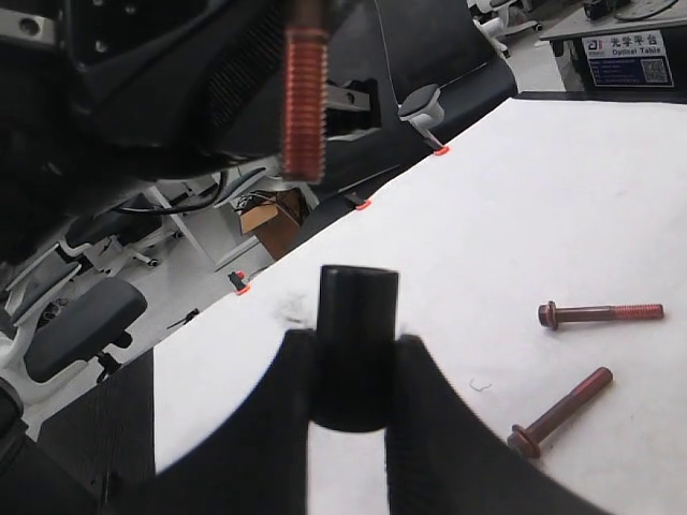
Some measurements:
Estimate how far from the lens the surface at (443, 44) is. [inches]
77.9 in
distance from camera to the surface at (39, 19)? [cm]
13.5 cm
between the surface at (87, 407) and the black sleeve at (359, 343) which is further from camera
the surface at (87, 407)
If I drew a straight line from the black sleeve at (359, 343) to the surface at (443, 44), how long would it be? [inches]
80.3 in
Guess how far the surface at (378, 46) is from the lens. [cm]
147.1 cm
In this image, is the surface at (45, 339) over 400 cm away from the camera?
no
